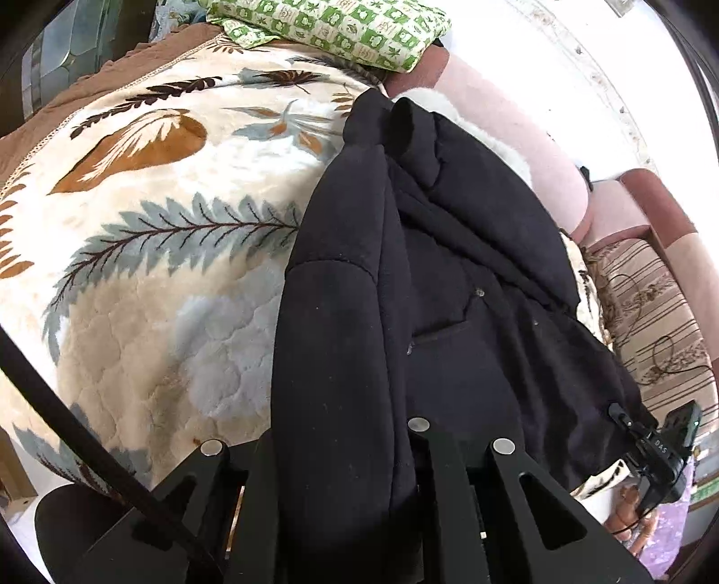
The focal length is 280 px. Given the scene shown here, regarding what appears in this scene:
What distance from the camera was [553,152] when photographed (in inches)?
22.20

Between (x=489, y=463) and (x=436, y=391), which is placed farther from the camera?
(x=436, y=391)

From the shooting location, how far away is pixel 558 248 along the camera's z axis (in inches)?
13.29

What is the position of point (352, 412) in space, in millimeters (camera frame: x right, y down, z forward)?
(-2, 32, 74)

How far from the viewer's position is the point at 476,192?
271 millimetres

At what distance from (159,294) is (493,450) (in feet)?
0.598

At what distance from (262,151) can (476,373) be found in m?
0.280

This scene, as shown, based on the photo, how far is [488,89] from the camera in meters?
0.483

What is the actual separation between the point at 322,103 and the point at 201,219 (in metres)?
0.312

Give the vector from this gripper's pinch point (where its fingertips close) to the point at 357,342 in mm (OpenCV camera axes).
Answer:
(0, -21, -43)

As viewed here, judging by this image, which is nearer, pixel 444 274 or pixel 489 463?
pixel 489 463

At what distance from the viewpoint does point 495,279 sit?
292 millimetres

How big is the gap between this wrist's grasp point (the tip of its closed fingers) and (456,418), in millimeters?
85

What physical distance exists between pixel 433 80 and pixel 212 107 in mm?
491

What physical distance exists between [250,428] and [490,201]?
0.316m

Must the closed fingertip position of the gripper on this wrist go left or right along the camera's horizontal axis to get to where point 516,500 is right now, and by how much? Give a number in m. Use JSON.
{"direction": "right", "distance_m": 0.038}

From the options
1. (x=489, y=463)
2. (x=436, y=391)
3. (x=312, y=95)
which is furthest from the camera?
(x=312, y=95)

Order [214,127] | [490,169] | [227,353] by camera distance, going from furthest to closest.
[490,169]
[214,127]
[227,353]

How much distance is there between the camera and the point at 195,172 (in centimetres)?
18.3

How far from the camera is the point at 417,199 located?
255mm

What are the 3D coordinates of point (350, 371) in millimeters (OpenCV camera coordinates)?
(-2, 22, 82)

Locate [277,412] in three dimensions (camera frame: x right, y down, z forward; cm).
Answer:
(-2.4, 3.4, 7.6)

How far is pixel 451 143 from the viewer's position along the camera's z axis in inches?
10.38

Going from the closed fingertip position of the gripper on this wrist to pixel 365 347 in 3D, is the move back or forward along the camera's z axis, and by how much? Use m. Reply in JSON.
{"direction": "back", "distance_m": 0.043}

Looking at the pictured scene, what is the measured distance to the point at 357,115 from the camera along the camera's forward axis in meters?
0.264

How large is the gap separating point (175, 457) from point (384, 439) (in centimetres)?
12.4

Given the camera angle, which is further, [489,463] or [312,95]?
[312,95]
